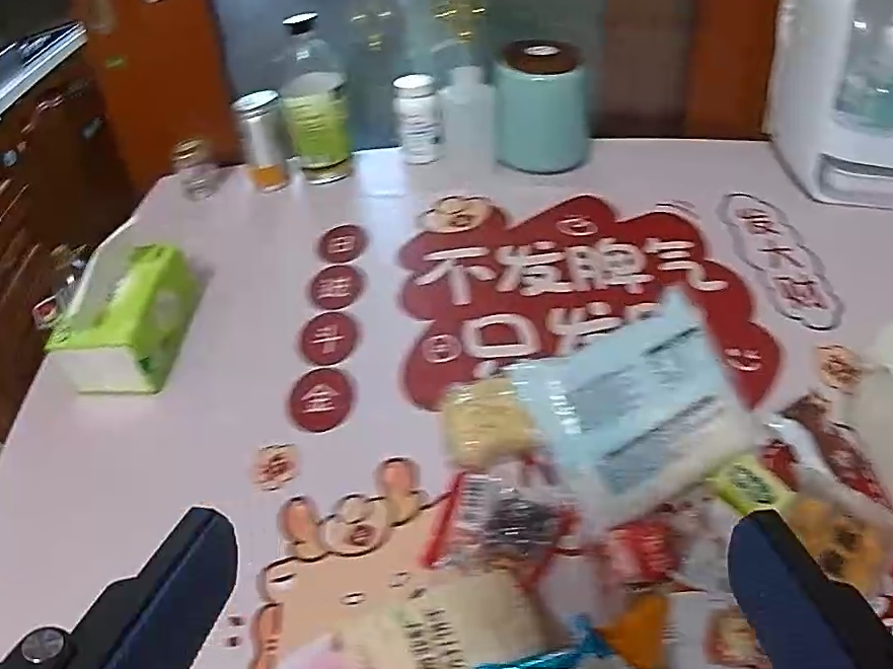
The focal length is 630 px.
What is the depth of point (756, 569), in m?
0.095
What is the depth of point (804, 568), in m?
0.084
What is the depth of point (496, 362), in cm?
49.4
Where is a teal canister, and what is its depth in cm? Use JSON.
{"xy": [541, 106], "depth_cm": 63.4}
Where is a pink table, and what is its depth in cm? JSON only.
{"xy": [156, 468], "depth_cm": 43.0}
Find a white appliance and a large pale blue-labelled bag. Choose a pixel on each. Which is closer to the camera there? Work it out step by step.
White appliance: pixel (881, 76), depth ≈ 54.2 cm
Large pale blue-labelled bag: pixel (638, 411), depth ≈ 38.7 cm
Depths: 38.7 < 54.2
Closer: large pale blue-labelled bag
